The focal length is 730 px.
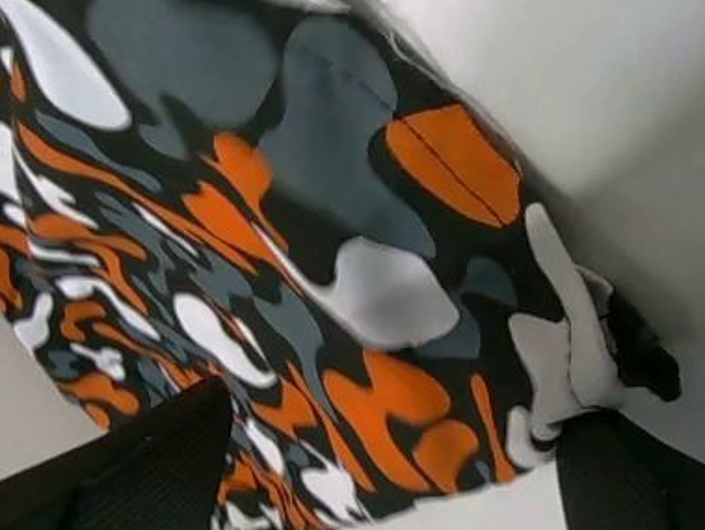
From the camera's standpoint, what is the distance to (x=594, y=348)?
122 millimetres

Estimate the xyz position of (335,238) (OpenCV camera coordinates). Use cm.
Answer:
(-0.3, -0.5, 15.7)

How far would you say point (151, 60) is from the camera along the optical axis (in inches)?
6.27

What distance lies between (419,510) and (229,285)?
0.112 m

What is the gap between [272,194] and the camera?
16.1cm

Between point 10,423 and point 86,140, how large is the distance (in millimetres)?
757

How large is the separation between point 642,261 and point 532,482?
0.100 m

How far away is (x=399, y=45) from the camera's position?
12.1cm

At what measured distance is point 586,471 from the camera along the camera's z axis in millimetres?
116

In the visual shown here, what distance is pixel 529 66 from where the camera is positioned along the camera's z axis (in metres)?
0.103

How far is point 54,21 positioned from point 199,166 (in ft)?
0.146

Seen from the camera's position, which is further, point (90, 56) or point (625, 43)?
point (90, 56)

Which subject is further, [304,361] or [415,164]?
[304,361]

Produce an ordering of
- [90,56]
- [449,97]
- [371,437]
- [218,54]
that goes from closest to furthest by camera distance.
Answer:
[449,97], [218,54], [90,56], [371,437]

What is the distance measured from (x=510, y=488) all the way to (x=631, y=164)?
13.0 centimetres

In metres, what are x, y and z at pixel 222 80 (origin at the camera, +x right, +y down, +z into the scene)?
(-0.025, -0.035, 0.148)

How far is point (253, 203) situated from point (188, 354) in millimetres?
197

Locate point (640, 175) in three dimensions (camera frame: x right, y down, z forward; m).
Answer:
(0.041, -0.012, 0.100)

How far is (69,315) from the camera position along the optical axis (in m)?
0.426

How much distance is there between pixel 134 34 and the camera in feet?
0.513

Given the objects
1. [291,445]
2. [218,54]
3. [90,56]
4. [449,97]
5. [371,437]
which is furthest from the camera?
[291,445]

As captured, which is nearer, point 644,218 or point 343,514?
point 644,218

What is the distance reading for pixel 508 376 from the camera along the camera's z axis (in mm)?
150
